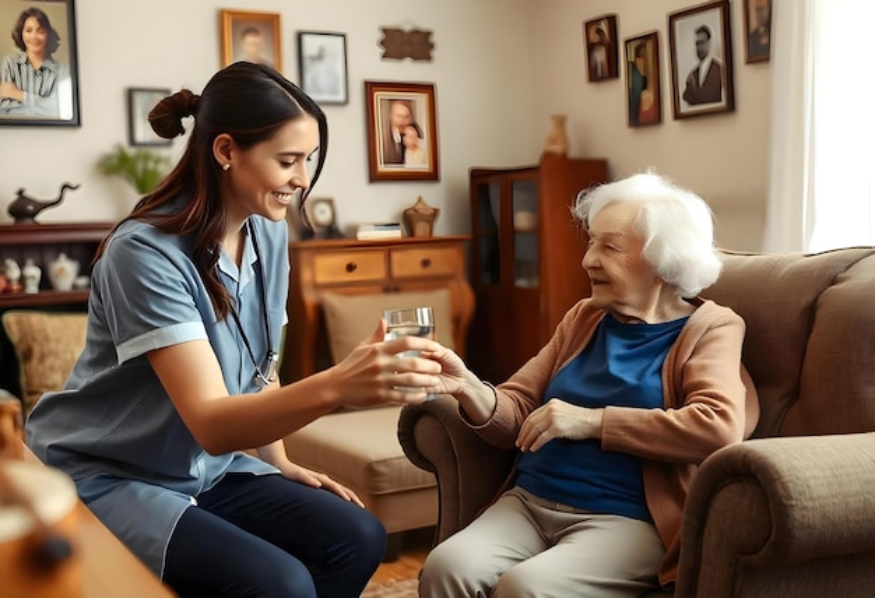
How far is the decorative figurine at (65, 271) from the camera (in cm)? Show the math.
Opposite edges: (63, 252), (63, 291)
True size ~ 15.5 cm
Size in pixels = 291 - 252 = 39 px
Focal length ~ 1080 px
Depth = focal length * true size / size in pixels = 1080 * 15.5 / 39 = 429.2 cm
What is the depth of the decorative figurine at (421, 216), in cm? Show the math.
Opposite edges: (420, 196), (420, 237)
True size ~ 19.0 cm
Size in pixels = 237 - 196 = 41 px
Depth = focal length * true size / size in pixels = 1080 * 19.0 / 41 = 500.5 cm
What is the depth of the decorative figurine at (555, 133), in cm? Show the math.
Opposite edges: (562, 114), (555, 154)
True size ~ 18.4 cm
Size in pixels = sqrt((562 - 555)**2 + (154 - 114)**2) = 41 px
Depth = focal length * true size / size in pixels = 1080 * 18.4 / 41 = 484.7 cm
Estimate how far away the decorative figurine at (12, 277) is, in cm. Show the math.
Opposite edges: (11, 258), (11, 293)
True size ~ 13.5 cm
Size in pixels = 293 - 258 = 35 px
Depth = focal length * true size / size in pixels = 1080 * 13.5 / 35 = 416.6 cm
